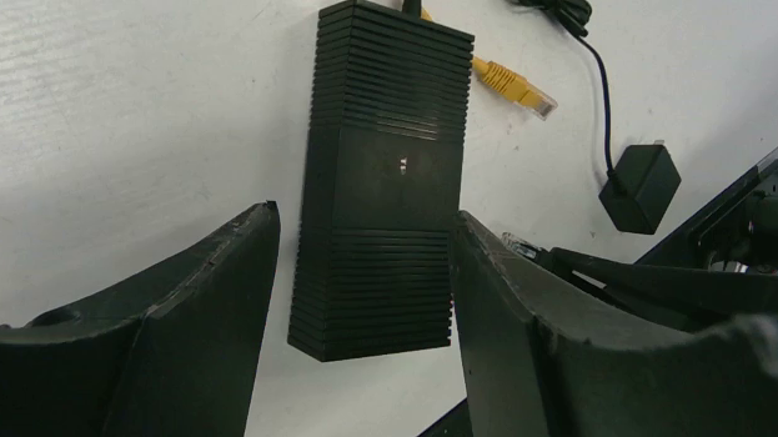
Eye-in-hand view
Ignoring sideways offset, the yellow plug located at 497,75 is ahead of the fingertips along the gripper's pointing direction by 13 cm.
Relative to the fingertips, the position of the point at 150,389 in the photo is lower.
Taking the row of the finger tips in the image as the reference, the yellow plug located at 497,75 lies above it.
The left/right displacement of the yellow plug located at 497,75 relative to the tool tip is 6 cm right.
